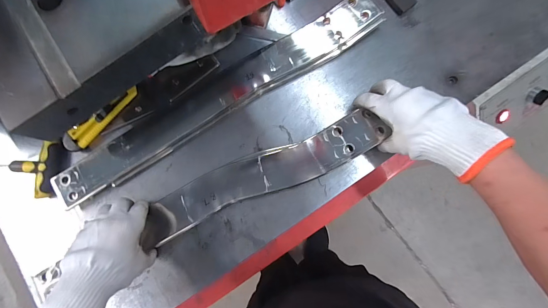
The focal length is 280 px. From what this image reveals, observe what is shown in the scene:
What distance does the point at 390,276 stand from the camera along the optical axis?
1.272 meters

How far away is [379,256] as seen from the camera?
1.273 meters

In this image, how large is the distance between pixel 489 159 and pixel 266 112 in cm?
28.8

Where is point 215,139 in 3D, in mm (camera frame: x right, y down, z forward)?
(-95, -24, 447)

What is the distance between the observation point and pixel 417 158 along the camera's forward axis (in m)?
0.346

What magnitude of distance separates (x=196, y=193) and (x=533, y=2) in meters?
0.622

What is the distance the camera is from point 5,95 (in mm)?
315

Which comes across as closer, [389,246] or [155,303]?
[155,303]

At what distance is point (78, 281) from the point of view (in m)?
0.298

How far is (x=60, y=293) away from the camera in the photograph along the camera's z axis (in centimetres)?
29.1

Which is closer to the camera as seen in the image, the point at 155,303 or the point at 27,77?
the point at 27,77

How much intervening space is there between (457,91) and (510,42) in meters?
0.117

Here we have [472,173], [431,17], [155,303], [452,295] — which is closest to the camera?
[472,173]

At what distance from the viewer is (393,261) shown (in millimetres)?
1278

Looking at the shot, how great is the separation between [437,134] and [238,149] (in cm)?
27.1

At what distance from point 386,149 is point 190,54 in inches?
13.25

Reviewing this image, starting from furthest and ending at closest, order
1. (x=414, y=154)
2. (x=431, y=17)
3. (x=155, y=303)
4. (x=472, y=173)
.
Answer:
1. (x=431, y=17)
2. (x=155, y=303)
3. (x=414, y=154)
4. (x=472, y=173)

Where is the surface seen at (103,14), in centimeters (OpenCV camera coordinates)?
(-20.3, -16.6, 32.2)

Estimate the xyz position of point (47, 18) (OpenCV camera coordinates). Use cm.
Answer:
(-27.9, -16.7, 33.1)

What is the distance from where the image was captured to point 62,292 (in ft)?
0.955

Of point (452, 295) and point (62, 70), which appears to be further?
point (452, 295)

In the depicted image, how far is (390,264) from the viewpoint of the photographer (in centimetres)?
127.7

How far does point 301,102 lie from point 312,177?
12.3cm
